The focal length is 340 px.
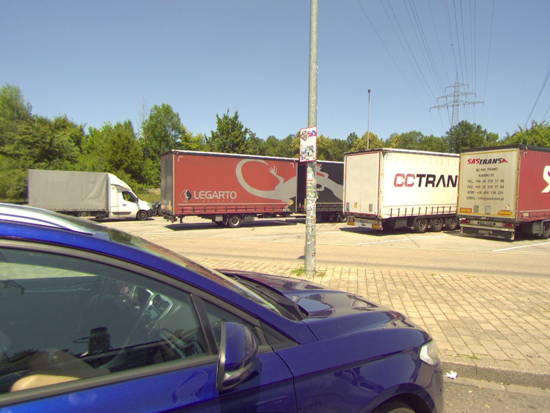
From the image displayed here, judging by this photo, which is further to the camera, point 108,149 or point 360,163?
point 108,149

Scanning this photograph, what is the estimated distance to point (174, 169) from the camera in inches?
676

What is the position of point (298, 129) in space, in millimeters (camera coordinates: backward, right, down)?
(-6680, 454, -1450)

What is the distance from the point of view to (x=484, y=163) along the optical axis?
1549 centimetres

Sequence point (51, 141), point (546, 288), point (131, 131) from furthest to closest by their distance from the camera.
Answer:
point (131, 131) > point (51, 141) > point (546, 288)

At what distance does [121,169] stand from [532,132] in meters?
44.4

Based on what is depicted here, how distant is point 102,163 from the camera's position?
3698 cm

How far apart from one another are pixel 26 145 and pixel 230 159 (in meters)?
30.3

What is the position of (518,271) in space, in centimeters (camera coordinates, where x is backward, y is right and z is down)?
(-792, 559, 142)

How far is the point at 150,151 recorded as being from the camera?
1718 inches

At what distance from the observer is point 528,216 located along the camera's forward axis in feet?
50.3

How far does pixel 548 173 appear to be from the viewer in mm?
16053

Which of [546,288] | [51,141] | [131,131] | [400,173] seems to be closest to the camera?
[546,288]

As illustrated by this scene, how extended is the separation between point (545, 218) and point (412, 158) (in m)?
6.52

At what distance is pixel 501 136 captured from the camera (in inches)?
1565

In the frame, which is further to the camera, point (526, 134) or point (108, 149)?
point (526, 134)

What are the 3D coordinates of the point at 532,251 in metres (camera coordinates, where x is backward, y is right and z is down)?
(-11.87, 8.87, 1.50)

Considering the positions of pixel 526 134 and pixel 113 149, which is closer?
pixel 113 149

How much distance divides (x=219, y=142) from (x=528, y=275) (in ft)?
129

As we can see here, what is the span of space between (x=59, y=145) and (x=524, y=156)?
41.9m

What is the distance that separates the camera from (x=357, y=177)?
17086 millimetres

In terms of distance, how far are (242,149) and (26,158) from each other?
23706 millimetres

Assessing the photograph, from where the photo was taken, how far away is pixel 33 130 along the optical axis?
35279mm
